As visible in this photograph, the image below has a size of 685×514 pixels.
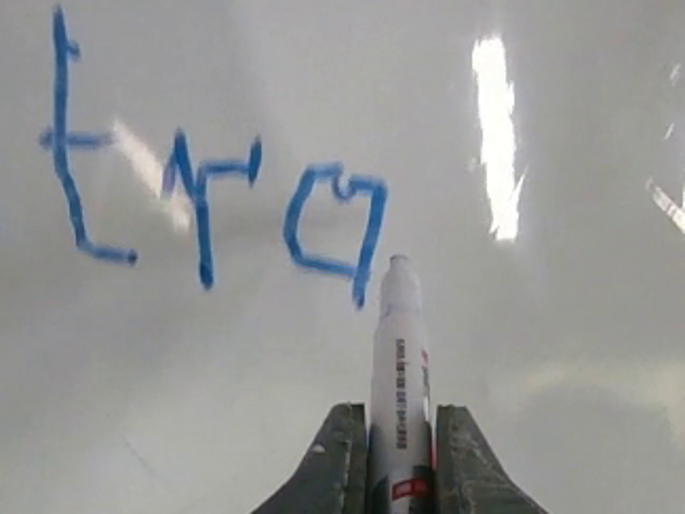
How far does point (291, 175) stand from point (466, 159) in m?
0.043

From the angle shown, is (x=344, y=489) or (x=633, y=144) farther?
(x=633, y=144)

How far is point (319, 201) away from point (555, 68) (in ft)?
0.216

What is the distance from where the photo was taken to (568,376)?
24.2 cm

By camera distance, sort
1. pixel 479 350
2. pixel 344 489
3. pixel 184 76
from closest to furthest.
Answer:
pixel 344 489 → pixel 184 76 → pixel 479 350

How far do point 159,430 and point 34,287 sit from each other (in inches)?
1.91

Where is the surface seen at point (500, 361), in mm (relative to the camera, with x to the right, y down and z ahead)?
(43, 28, 240)

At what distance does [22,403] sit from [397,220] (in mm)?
107

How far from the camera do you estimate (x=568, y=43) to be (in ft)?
0.715

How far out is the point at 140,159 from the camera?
222 millimetres

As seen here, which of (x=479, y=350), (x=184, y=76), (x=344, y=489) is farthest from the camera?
(x=479, y=350)

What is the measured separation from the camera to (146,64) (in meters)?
0.216

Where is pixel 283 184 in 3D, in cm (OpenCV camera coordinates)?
(-1.4, -1.7, 22.5)

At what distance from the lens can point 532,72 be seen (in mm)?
220

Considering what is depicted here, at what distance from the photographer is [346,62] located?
0.217m

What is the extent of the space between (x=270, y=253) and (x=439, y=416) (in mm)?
104

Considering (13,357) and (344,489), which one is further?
(13,357)

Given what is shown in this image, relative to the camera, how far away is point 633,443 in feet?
0.818

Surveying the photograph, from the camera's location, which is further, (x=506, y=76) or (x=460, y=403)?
(x=460, y=403)

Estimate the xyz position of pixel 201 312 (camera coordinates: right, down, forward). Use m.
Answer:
(-0.035, 0.014, 0.233)

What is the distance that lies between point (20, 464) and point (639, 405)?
16.8 cm

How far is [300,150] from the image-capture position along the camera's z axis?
0.223m

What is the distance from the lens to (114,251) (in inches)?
8.96
